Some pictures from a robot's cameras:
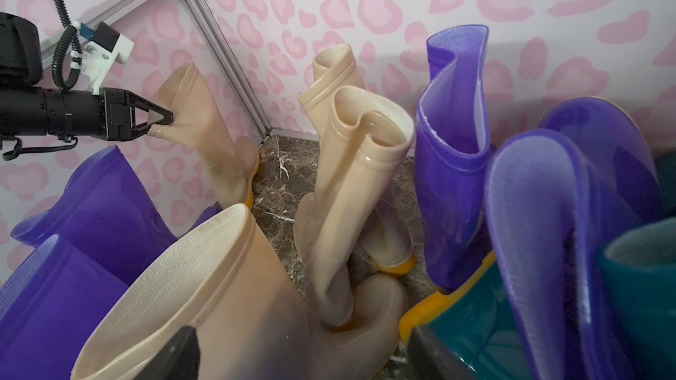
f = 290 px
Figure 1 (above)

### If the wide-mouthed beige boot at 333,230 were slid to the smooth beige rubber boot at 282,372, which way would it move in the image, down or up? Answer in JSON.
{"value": "down"}

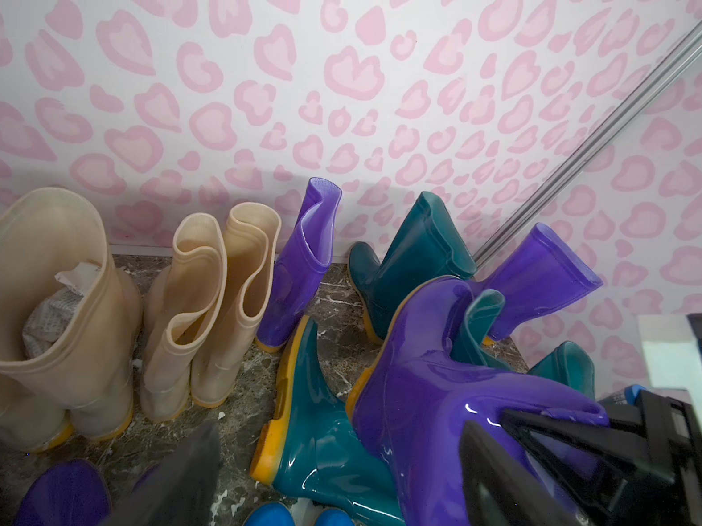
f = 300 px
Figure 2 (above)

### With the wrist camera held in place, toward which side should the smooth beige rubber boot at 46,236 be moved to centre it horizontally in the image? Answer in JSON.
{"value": "right"}

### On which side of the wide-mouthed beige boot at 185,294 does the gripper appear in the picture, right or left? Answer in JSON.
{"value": "right"}

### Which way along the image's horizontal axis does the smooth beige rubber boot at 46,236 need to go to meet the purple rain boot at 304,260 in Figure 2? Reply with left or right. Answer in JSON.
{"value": "right"}

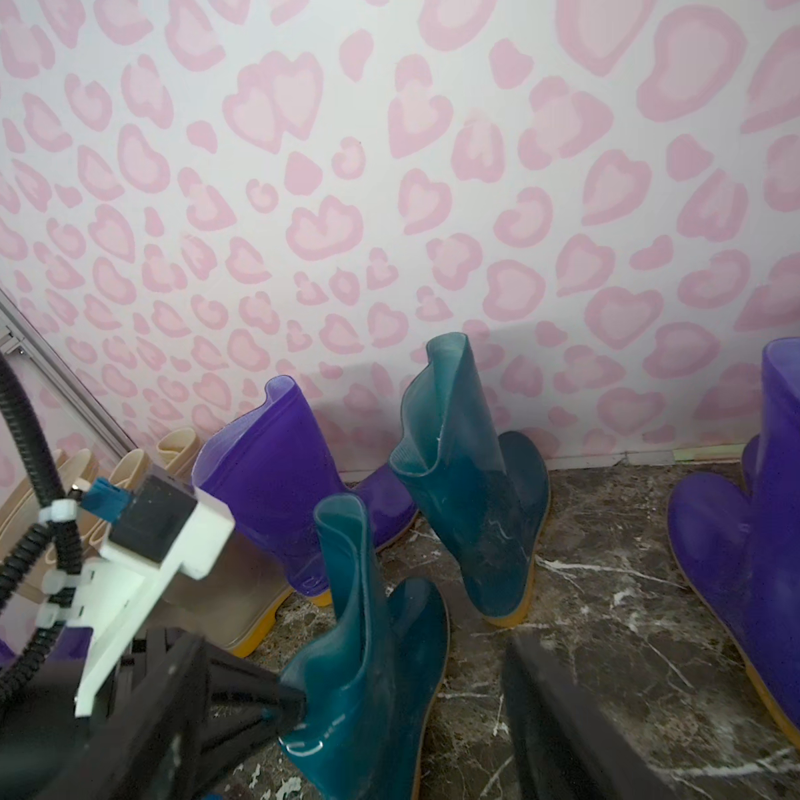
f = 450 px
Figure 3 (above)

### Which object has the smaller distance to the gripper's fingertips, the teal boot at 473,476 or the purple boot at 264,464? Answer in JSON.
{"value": "teal boot"}

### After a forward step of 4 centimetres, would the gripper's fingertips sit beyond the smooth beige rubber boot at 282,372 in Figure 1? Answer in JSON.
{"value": false}

